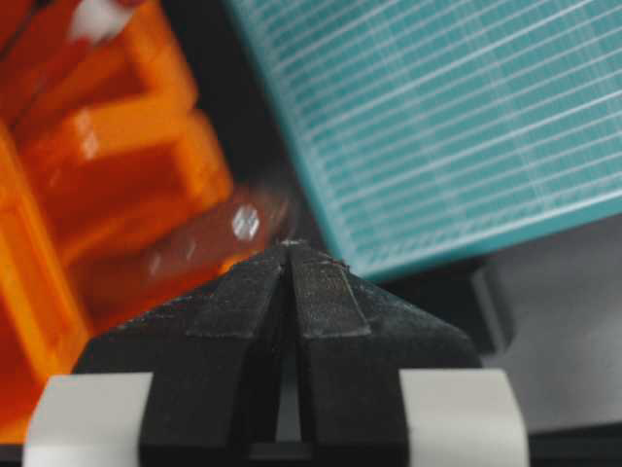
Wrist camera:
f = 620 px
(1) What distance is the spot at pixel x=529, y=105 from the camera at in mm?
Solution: Depth: 340mm.
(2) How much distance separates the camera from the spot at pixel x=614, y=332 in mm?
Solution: 337mm, roughly.
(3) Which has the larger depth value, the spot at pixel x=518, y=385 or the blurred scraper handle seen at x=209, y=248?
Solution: It would be the spot at pixel x=518, y=385.
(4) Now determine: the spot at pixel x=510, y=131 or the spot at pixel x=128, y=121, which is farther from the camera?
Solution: The spot at pixel x=510, y=131 is the more distant one.
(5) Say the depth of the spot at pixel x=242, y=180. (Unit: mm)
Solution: Depth: 445mm.
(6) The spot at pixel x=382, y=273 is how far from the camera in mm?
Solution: 402mm, roughly.
